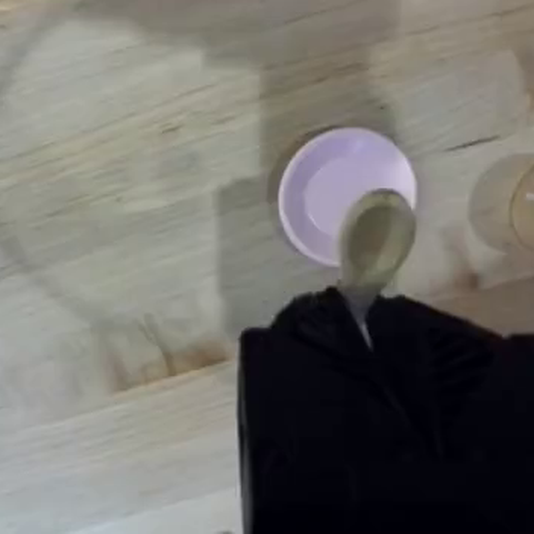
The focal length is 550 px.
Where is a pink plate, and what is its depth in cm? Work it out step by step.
Location: (351, 163)
Opposite edges: (285, 232), (396, 147)
Size in pixels = √((396 - 285)² + (232 - 147)²) = 140 px
Real size ≈ 7.8 cm
Distance = focal length × real size / size in pixels = 550 × 7.8 / 140 = 30.6 cm
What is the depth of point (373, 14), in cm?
30.2
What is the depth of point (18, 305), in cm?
33.6
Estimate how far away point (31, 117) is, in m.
0.308
